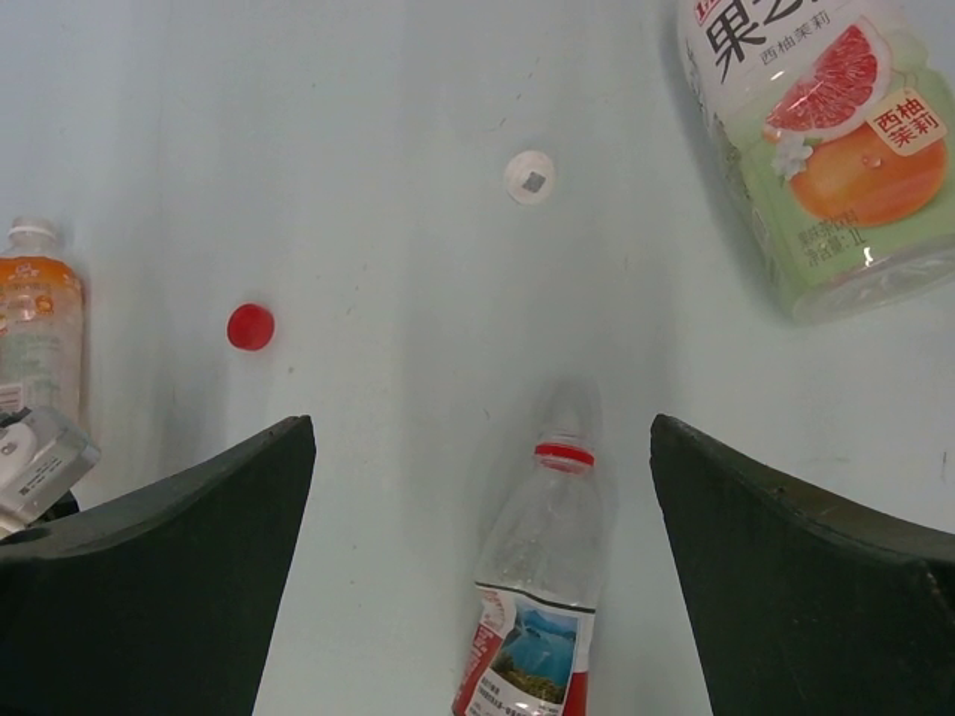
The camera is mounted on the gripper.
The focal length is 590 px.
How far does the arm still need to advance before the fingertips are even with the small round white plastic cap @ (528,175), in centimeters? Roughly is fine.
That'd be 23 cm.
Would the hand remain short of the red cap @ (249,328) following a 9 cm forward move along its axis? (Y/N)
Y
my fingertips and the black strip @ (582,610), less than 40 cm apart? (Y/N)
Y
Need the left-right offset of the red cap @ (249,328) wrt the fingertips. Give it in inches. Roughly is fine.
That's 6 in left.
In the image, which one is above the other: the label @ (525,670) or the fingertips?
In the image, the fingertips are above the label @ (525,670).
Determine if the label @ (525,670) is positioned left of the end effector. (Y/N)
N
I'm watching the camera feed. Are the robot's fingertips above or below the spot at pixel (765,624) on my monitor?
The robot's fingertips appear above the spot at pixel (765,624) in the frame.
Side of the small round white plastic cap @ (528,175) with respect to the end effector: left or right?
Right.
